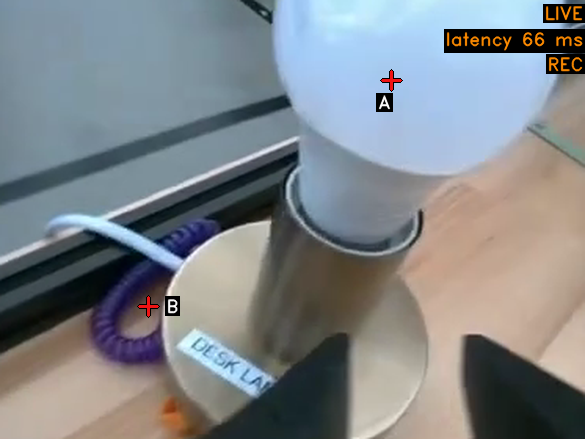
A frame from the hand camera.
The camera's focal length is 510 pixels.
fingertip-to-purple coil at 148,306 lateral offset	Left 9.4 cm
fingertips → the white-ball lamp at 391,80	5.7 cm
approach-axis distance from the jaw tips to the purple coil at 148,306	8.4 cm
